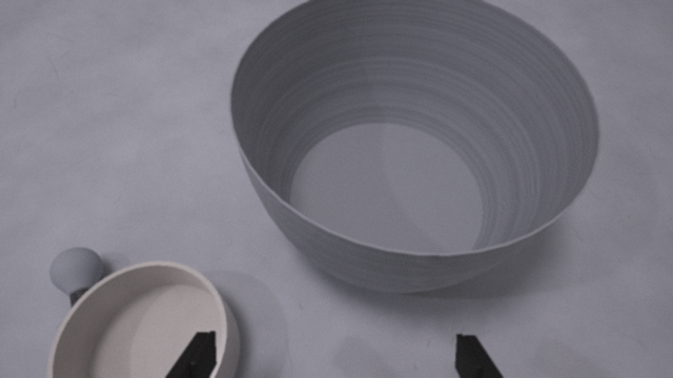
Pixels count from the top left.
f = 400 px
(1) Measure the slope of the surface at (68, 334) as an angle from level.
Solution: about 90°
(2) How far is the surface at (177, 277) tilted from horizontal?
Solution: about 90°
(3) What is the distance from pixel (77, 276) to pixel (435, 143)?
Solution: about 25 cm
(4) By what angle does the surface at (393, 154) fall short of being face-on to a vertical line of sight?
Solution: about 0°
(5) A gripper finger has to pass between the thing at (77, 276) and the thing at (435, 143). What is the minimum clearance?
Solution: about 11 cm
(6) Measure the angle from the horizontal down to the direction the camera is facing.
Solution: about 58°
